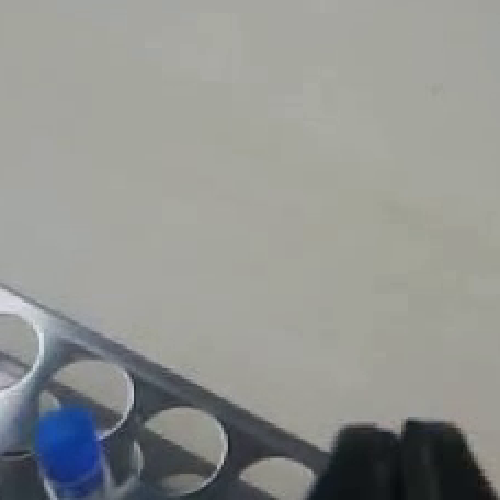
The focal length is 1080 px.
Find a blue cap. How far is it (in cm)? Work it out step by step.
Location: (69, 444)
Edges: (58, 408), (79, 493)
Size in pixels = sqrt((79 - 58)**2 + (493 - 408)**2) = 88 px
Real size ~ 1.8 cm
Distance from the camera = focal length * real size / size in pixels = 1080 * 1.8 / 88 = 22.1 cm
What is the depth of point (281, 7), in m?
0.491
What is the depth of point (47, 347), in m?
0.264
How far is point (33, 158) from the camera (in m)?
0.421
